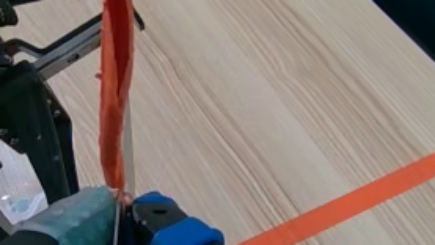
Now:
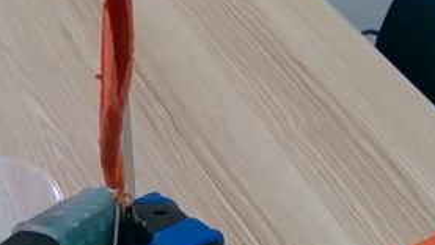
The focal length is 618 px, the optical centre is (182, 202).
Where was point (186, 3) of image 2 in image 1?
out of view
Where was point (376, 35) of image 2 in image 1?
out of view
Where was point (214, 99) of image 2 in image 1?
[211, 46]
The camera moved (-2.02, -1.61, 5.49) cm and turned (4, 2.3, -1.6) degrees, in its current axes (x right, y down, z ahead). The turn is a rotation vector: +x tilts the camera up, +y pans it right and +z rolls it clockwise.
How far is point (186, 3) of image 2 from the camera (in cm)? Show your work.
Same point in image 1: out of view, so can't triangulate
Estimated depth ≈ 61.9 cm
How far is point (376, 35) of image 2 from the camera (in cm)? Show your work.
Same point in image 1: out of view, so can't triangulate
Estimated depth ≈ 74.5 cm
